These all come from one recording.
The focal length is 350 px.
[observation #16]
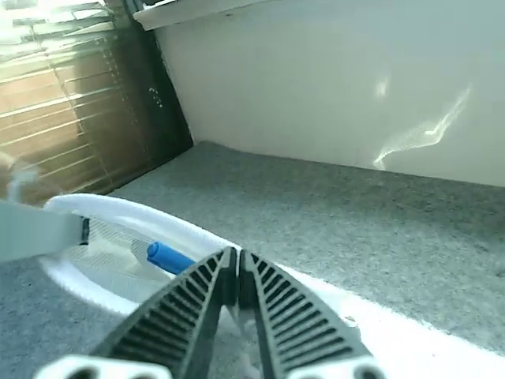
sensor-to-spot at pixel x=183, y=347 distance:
84 mm.
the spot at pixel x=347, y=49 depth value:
438 mm.
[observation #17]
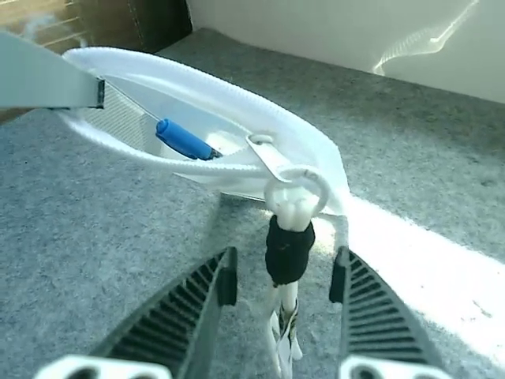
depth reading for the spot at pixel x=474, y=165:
338 mm.
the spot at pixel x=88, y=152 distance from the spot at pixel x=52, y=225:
119 mm.
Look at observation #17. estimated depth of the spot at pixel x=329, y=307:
252 mm.
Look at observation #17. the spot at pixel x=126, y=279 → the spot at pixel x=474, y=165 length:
329 mm.
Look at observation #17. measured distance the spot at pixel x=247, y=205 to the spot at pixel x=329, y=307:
125 mm.
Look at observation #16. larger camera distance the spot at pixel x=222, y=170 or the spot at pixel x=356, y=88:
The spot at pixel x=222, y=170.
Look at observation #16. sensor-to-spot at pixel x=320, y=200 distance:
463 mm.
